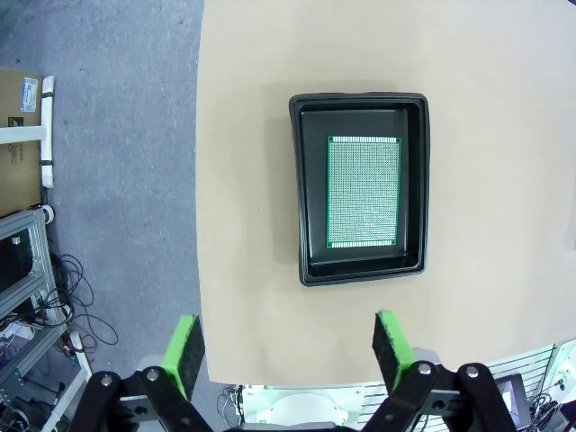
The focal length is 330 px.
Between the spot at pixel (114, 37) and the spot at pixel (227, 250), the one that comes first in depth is the spot at pixel (227, 250).
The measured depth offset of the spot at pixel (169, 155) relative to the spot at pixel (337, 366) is seventy-seven centimetres.
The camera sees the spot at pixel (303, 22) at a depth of twenty-nine centimetres.
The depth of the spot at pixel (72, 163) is one hundred fifteen centimetres.
